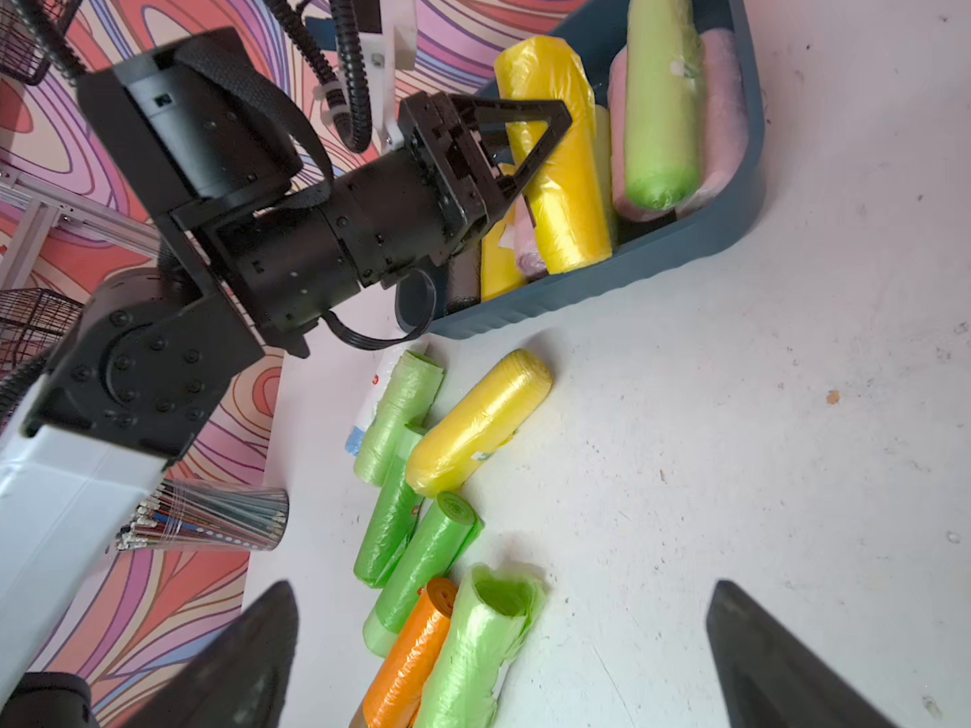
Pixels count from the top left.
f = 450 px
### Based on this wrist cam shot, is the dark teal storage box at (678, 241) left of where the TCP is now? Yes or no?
No.

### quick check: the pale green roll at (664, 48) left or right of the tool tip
Right.

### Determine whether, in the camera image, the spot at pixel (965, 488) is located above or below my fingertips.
In the camera image, the spot at pixel (965, 488) is above the fingertips.

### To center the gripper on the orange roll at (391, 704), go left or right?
Left, that's it.

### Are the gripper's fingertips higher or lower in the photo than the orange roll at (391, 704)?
In the photo, the gripper's fingertips appear higher than the orange roll at (391, 704).

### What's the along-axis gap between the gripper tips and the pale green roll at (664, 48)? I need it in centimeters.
Roughly 29.1 centimeters.

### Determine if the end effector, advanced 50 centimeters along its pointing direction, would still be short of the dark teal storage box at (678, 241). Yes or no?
No.

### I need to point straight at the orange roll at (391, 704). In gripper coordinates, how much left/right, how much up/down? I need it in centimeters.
It's 9.2 centimeters to the left and 32.3 centimeters down.

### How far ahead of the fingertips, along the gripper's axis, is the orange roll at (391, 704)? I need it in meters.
0.149 meters more.

